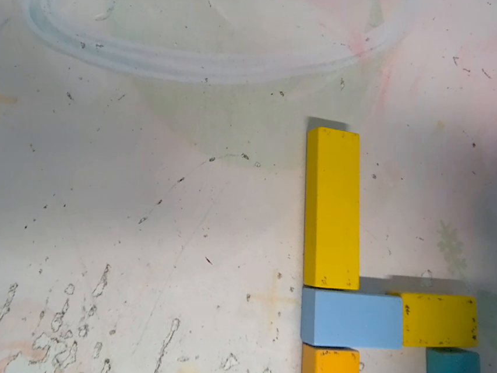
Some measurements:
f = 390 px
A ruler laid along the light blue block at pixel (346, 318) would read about 6.3 centimeters.
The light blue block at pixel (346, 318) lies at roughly 22.4 centimeters from the camera.
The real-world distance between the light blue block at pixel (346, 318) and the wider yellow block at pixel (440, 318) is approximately 6.8 centimeters.
